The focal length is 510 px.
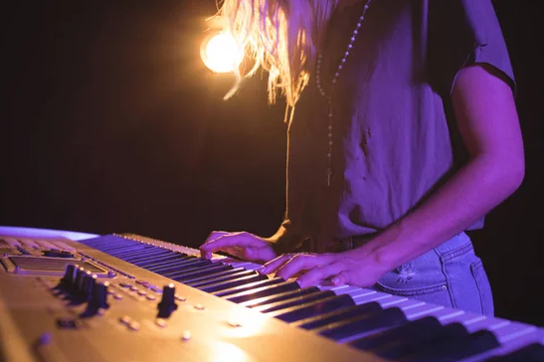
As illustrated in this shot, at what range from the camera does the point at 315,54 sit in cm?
147

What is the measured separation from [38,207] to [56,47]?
105 centimetres

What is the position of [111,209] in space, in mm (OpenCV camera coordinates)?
(-1093, 193, 3483)

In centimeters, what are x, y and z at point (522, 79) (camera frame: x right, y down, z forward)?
(100, -41, 204)

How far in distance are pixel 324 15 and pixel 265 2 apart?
28 centimetres

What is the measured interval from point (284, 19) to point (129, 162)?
2.20 m

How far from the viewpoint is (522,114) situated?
2065mm

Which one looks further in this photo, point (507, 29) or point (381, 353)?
point (507, 29)

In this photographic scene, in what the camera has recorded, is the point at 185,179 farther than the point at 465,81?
Yes

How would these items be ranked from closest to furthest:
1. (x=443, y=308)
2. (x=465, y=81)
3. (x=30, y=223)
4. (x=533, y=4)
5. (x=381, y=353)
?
(x=381, y=353)
(x=443, y=308)
(x=465, y=81)
(x=533, y=4)
(x=30, y=223)

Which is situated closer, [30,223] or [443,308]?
[443,308]

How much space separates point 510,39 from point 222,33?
132 centimetres

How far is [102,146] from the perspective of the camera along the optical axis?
11.4 ft

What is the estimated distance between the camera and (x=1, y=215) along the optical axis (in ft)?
10.6

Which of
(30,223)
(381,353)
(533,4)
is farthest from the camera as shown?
(30,223)

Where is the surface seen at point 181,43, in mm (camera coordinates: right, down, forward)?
(-628, -956, 3544)

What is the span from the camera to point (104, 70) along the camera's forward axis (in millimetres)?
3460

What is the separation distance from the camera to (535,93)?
79.2 inches

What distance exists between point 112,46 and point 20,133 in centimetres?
84

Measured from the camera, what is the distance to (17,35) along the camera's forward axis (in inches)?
128

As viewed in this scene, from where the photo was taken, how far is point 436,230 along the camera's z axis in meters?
0.94

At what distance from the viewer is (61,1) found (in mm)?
3354

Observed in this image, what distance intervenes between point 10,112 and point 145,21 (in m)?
1.07
